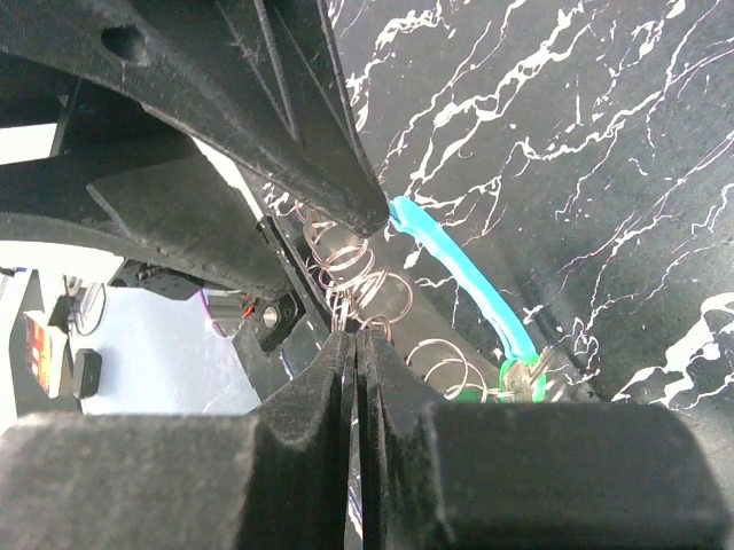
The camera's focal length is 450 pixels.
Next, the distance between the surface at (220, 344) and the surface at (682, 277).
Roughly 44.6 cm.
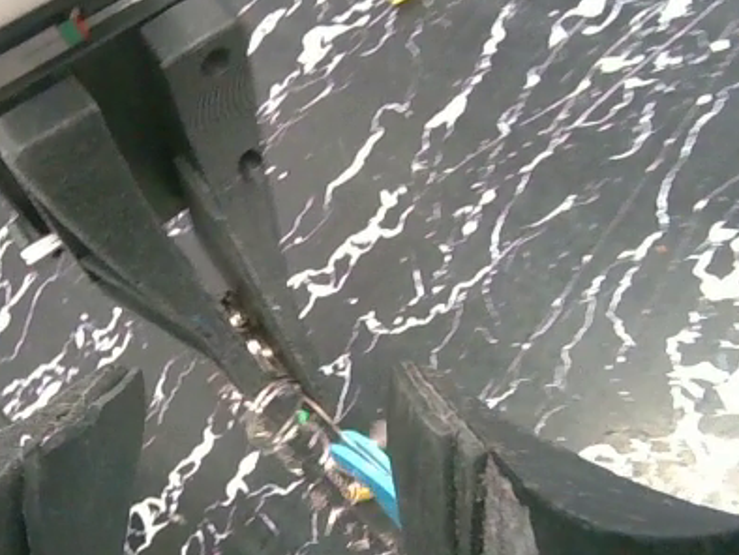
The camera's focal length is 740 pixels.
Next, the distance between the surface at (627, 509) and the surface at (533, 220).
Roughly 37.3 cm.
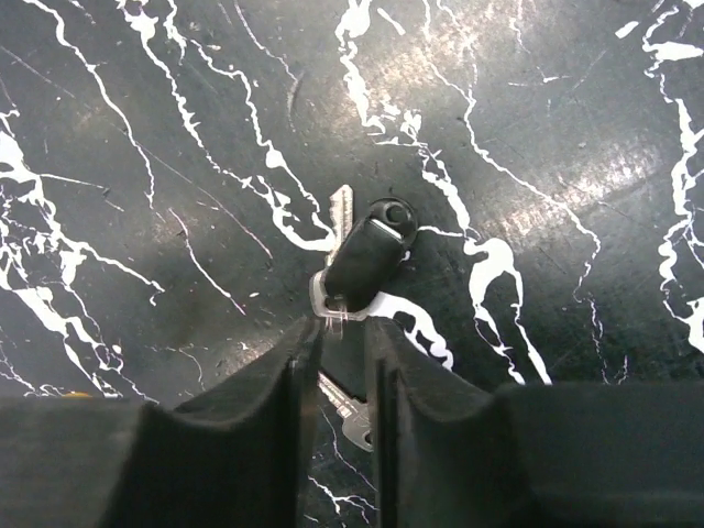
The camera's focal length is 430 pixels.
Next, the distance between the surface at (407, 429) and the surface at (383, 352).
Roughly 3.9 cm.
